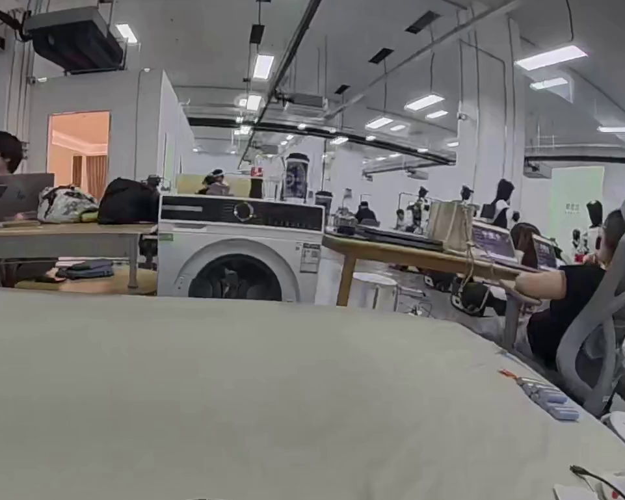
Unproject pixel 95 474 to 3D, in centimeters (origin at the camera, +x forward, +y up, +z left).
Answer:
(24.7, -20.0, 19.1)

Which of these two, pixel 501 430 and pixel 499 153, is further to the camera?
pixel 499 153

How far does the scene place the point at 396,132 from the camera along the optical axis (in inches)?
333.56

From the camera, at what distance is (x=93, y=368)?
0.455 m

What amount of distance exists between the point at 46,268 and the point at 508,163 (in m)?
6.904

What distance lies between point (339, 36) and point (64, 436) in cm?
929.2

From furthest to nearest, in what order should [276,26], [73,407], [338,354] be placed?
[276,26] → [338,354] → [73,407]

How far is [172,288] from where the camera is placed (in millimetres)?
1253

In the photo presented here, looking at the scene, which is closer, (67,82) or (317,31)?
(67,82)

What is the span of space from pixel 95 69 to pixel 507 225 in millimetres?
6331

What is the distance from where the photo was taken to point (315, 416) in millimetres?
440

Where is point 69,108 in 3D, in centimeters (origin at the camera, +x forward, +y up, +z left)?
(510.5, 264.6, 379.2)

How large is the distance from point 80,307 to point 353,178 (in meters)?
7.898

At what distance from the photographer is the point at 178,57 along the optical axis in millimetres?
7405

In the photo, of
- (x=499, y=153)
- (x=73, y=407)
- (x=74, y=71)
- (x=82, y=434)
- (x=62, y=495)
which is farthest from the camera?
(x=499, y=153)

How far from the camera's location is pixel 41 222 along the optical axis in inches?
45.04

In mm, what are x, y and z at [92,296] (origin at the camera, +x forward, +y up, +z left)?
(881, -109, 596)

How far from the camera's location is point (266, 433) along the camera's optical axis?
38.3 cm

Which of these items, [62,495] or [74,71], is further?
[74,71]

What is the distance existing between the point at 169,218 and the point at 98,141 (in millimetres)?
5836

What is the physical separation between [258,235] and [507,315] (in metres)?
0.959

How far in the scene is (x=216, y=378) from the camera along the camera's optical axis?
1.640 ft

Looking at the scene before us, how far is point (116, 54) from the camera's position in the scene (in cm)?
510.0
